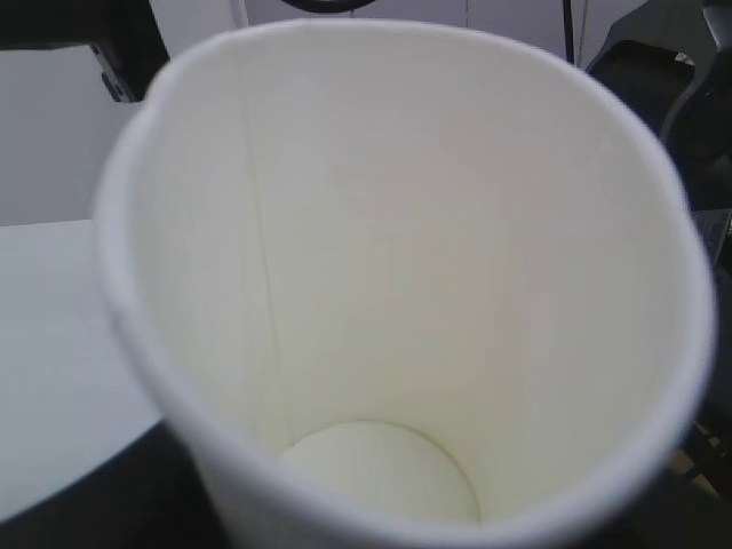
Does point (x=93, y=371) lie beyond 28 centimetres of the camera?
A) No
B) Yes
B)
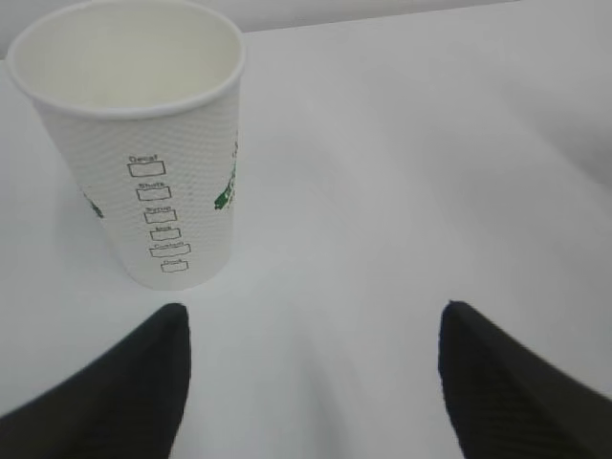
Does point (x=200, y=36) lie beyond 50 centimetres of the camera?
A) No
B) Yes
A)
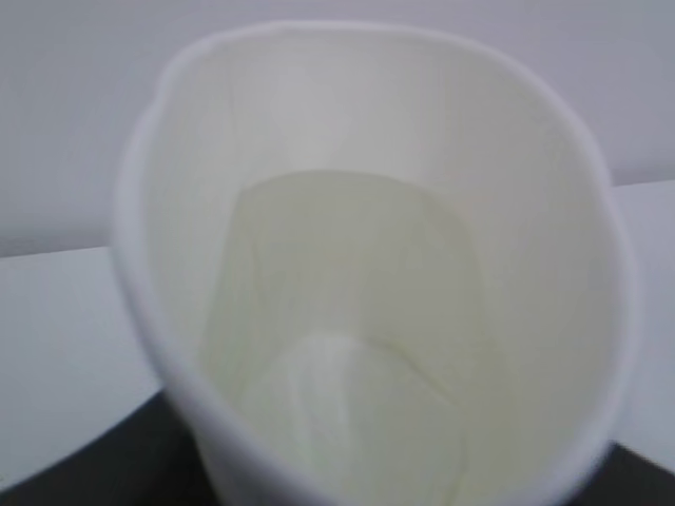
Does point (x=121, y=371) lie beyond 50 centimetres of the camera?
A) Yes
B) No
B)
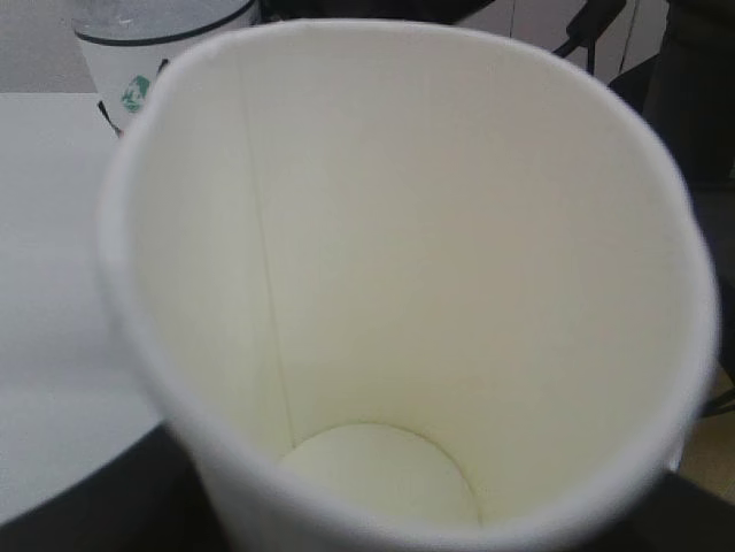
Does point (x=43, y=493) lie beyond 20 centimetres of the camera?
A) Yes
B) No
A)
